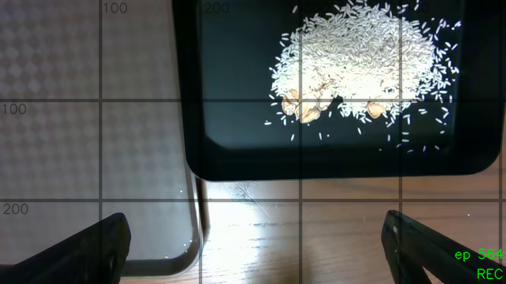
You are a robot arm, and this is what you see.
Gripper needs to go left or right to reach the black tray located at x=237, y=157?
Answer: Should be left.
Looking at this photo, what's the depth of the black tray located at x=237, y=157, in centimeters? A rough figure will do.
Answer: Close to 27 cm.
